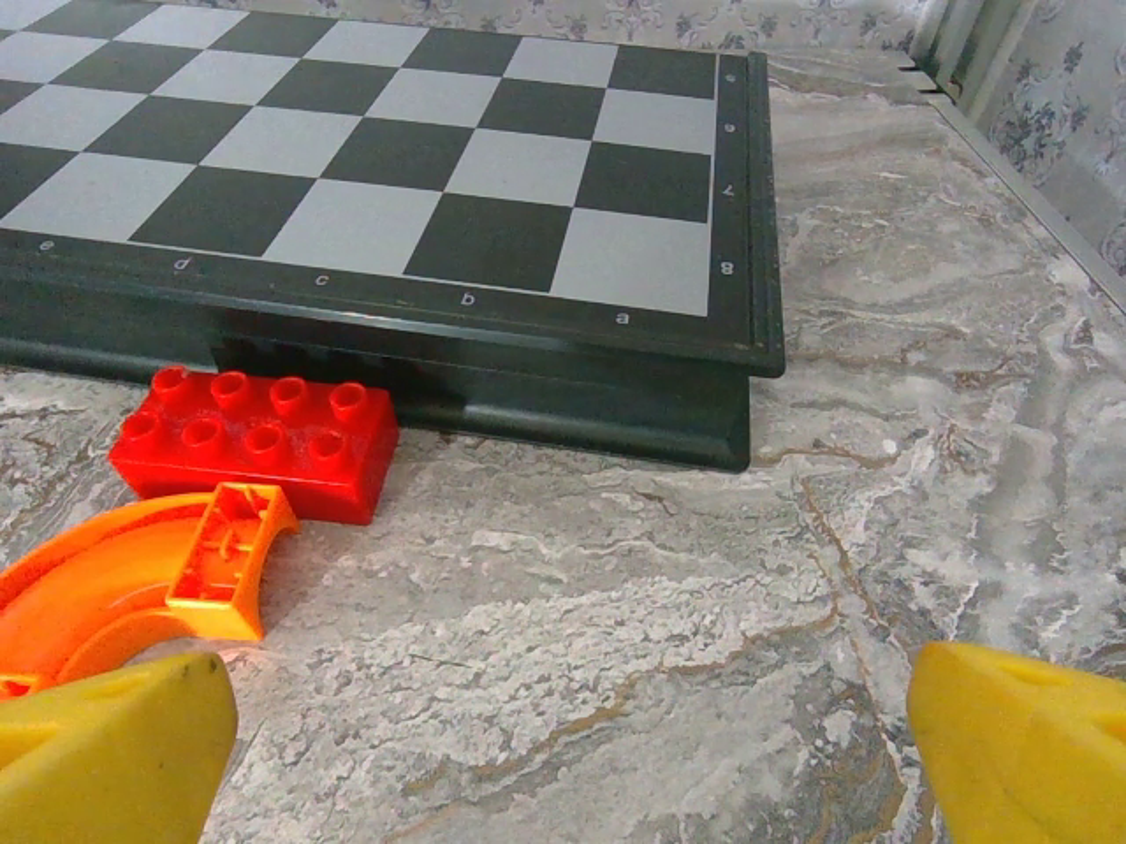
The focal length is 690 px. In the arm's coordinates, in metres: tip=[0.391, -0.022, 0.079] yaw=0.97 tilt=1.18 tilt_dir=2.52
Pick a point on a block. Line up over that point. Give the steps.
Block: at (319, 440)
Where the gripper would land: (566, 800)
Error right in the image ≈ -0.059 m
Error up in the image ≈ 0.074 m
Image right, in the arm's axes = (cos(yaw), sin(yaw)) = (cos(0.97), sin(0.97)) = (0.565, 0.825)
Image up, in the arm's axes = (-sin(yaw), cos(yaw)) = (-0.825, 0.565)
Move = error right × image right + error up × image up = -0.059 × (0.565, 0.825) + 0.074 × (-0.825, 0.565) = (-0.094, -0.007) m
Target = tip + move = (0.391, -0.022) + (-0.094, -0.007) = (0.297, -0.029) m
Length of the move = √((-0.094)² + (-0.007)²) = 0.094 m
Lined up to begin with (within 0.02 m)? 0.094 ≥ 0.02, so no
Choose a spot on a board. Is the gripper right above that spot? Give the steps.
Board: at (299, 189)
Where the gripper would land: (566, 800)
Error right in the image ≈ -0.079 m
Error up in the image ≈ 0.156 m
Image right, in the arm's axes = (cos(yaw), sin(yaw)) = (cos(0.97), sin(0.97)) = (0.565, 0.825)
Image up, in the arm's axes = (-sin(yaw), cos(yaw)) = (-0.825, 0.565)
Move = error right × image right + error up × image up = -0.079 × (0.565, 0.825) + 0.156 × (-0.825, 0.565) = (-0.173, 0.023) m
Target = tip + move = (0.391, -0.022) + (-0.173, 0.023) = (0.218, 0.001) m
Length of the move = √((-0.173)² + 0.023²) = 0.175 m
Lined up (within 0.02 m)? 0.175 ≥ 0.02, so no
